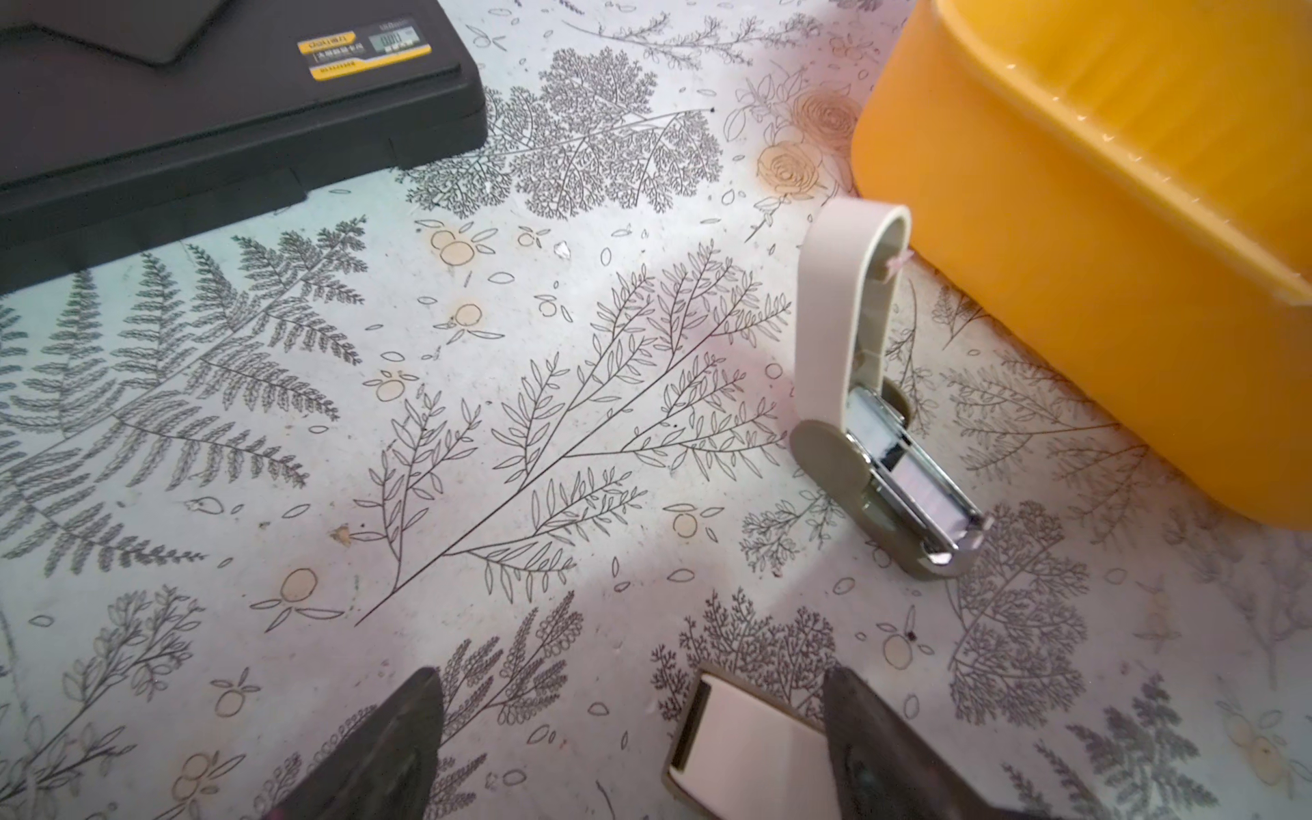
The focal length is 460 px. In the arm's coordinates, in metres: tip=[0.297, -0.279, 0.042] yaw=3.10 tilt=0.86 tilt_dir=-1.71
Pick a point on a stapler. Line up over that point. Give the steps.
Stapler: at (858, 451)
Going straight down, the gripper lands at: (619, 679)
Gap right in the image ≈ 0.066 m
Gap up in the image ≈ 0.055 m
Image right, in the arm's axes = (cos(yaw), sin(yaw)) = (cos(3.10), sin(3.10)) = (-0.999, 0.042)
Image up, in the arm's axes = (-sin(yaw), cos(yaw)) = (-0.042, -0.999)
Move = gap right × image right + gap up × image up = 0.066 × (-0.999, 0.042) + 0.055 × (-0.042, -0.999) = (-0.068, -0.052) m
Target = tip + move = (0.297, -0.279) + (-0.068, -0.052) = (0.229, -0.331) m
Distance to move = √((-0.068)² + (-0.052)²) = 0.086 m
Lined up already (within 0.02 m)? 0.086 ≥ 0.02, so no
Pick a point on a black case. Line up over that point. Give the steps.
Black case: at (143, 155)
Going straight down, the gripper lands at: (619, 679)
Gap right in the image ≈ -0.141 m
Gap up in the image ≈ 0.131 m
Image right, in the arm's axes = (cos(yaw), sin(yaw)) = (cos(3.10), sin(3.10)) = (-0.999, 0.042)
Image up, in the arm's axes = (-sin(yaw), cos(yaw)) = (-0.042, -0.999)
Move = gap right × image right + gap up × image up = -0.141 × (-0.999, 0.042) + 0.131 × (-0.042, -0.999) = (0.135, -0.137) m
Target = tip + move = (0.297, -0.279) + (0.135, -0.137) = (0.432, -0.416) m
Distance to move = √(0.135² + (-0.137)²) = 0.192 m
Lined up already (within 0.02 m)? 0.192 ≥ 0.02, so no
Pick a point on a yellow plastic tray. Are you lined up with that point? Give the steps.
Yellow plastic tray: at (1086, 138)
Going straight down, the gripper lands at: (619, 679)
Gap right in the image ≈ 0.119 m
Gap up in the image ≈ 0.125 m
Image right, in the arm's axes = (cos(yaw), sin(yaw)) = (cos(3.10), sin(3.10)) = (-0.999, 0.042)
Image up, in the arm's axes = (-sin(yaw), cos(yaw)) = (-0.042, -0.999)
Move = gap right × image right + gap up × image up = 0.119 × (-0.999, 0.042) + 0.125 × (-0.042, -0.999) = (-0.124, -0.120) m
Target = tip + move = (0.297, -0.279) + (-0.124, -0.120) = (0.173, -0.399) m
Distance to move = √((-0.124)² + (-0.120)²) = 0.173 m
Lined up (within 0.02 m)? 0.173 ≥ 0.02, so no
